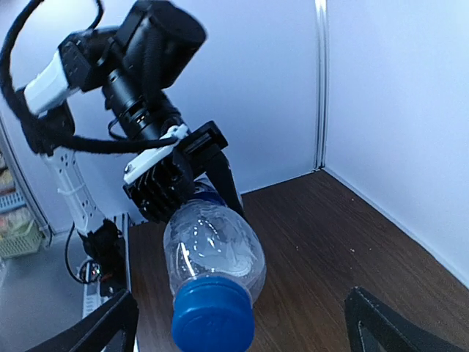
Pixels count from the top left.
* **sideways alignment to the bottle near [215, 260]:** left 1 cm
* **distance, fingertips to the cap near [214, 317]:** 2 cm
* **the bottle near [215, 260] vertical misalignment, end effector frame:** up 1 cm
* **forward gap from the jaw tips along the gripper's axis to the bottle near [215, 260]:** 2 cm
